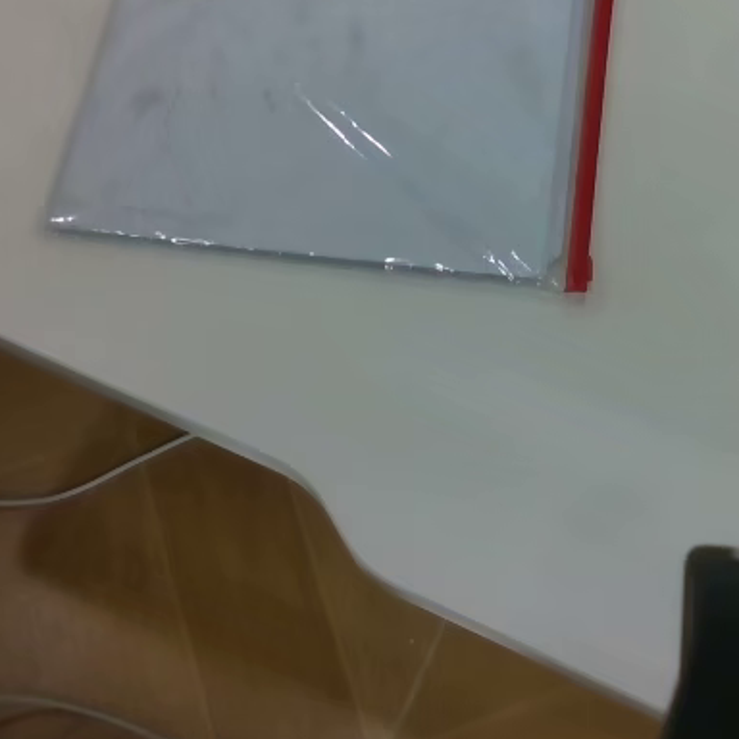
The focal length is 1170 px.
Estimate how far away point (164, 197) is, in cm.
51.4
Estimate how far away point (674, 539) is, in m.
0.457
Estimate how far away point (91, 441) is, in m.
1.218
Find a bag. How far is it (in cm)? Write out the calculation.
Position in the image: (364, 49)
Edge pixels: (106, 24), (603, 65)
Size in pixels = sqrt((603 - 106)^2 + (65 - 24)^2) = 499 px
Real size ≈ 23.3 cm
Depth = focal length * real size / size in pixels = 1170 * 23.3 / 499 = 54.6 cm
